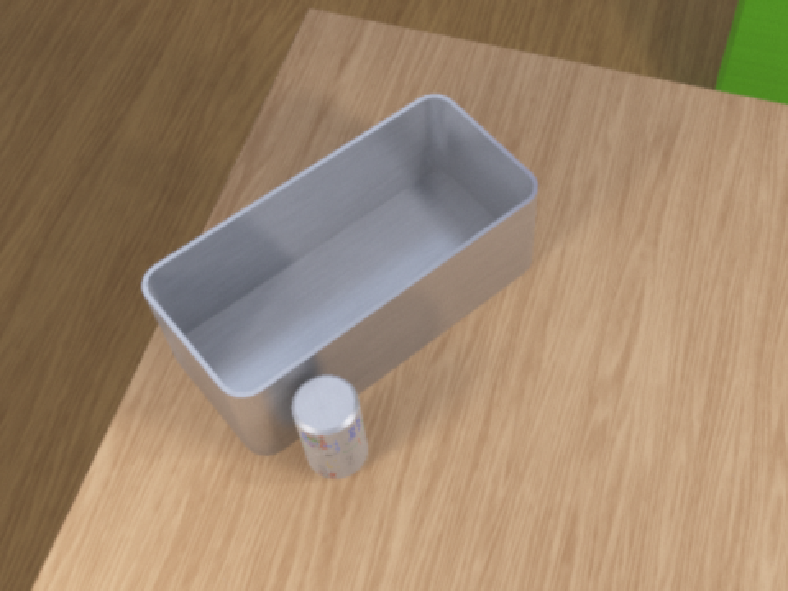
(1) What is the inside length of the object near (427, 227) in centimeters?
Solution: 40 centimeters
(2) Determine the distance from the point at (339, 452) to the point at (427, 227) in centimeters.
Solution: 34 centimeters
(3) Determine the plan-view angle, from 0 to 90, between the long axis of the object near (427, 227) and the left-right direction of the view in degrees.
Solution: 38°
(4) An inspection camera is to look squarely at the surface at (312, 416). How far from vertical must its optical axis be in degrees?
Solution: 1°
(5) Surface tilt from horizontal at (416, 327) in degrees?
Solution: 90°
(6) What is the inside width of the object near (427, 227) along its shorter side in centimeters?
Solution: 18 centimeters
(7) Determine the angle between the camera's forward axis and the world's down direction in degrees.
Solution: 31°
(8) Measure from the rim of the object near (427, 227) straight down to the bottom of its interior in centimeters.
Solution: 14 centimeters
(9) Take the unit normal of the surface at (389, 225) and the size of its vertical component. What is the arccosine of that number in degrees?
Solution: 0°
